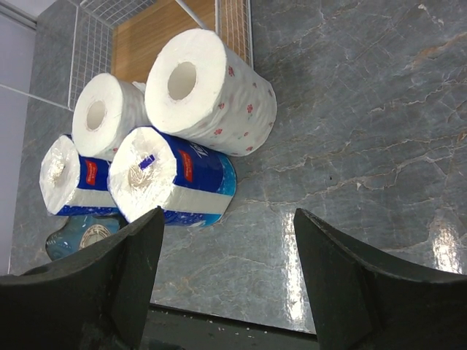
If the white roll at (206, 98) were spun around to face directly away from the blue-white roll at (71, 179), which side of the picture would it be facing, right or left?
right

Consider two statements: the white roll at (206, 98) is to the right of the blue-white roll at (71, 179), and the white roll at (206, 98) is to the left of the blue-white roll at (71, 179). Which statement holds, the second claim or the first claim?
the first claim

Viewed upside down, would the blue-white roll at (71, 179) look lower in the photo than the white roll at (206, 98)?
no

If a horizontal line swept up the image from its bottom edge, which would it touch first, the white roll at (206, 98) or the blue-white roll at (71, 179)?
the blue-white roll

